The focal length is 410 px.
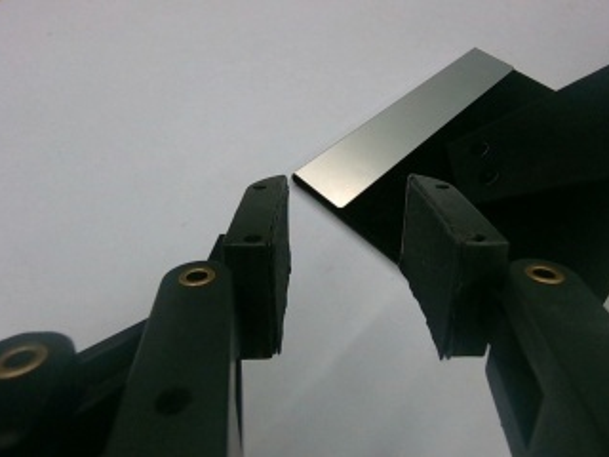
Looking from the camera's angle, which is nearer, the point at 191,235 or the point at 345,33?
the point at 191,235

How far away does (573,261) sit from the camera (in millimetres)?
164

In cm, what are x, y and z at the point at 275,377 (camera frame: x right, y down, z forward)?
(-1.0, 5.0, 13.9)

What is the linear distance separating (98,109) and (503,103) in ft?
0.704

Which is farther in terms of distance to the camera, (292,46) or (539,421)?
(292,46)

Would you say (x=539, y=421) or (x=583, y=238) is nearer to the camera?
(x=539, y=421)

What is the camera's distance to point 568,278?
0.235 ft

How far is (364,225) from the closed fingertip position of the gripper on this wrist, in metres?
0.067

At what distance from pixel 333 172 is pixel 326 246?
3.9 cm

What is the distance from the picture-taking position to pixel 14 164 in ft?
0.621

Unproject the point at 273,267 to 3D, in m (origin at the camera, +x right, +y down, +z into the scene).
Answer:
(-0.006, 0.008, 0.083)

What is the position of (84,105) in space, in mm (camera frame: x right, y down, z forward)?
(-112, -63, 214)

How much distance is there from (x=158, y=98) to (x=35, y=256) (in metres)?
0.102

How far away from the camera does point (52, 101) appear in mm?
215

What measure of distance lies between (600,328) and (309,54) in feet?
0.748

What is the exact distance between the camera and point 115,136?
202mm

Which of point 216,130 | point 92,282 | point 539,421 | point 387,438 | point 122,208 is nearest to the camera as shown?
point 539,421

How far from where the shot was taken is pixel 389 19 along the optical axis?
277 millimetres

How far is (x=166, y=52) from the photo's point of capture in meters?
0.244

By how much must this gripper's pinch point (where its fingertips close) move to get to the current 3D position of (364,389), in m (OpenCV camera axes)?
(0.011, 0.059, 0.030)

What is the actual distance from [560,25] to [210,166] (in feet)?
0.892

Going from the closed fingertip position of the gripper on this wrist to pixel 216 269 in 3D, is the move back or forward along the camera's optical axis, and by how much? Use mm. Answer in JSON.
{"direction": "back", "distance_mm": 28}

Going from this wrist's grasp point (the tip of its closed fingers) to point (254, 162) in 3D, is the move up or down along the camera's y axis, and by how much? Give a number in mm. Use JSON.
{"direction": "up", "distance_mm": 26}

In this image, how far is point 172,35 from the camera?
25.5 cm

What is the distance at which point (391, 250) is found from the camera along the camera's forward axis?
0.166 metres

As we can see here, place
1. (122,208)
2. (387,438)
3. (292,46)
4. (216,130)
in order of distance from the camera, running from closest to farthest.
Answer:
(387,438) → (122,208) → (216,130) → (292,46)

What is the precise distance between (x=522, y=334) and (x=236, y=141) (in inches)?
6.52
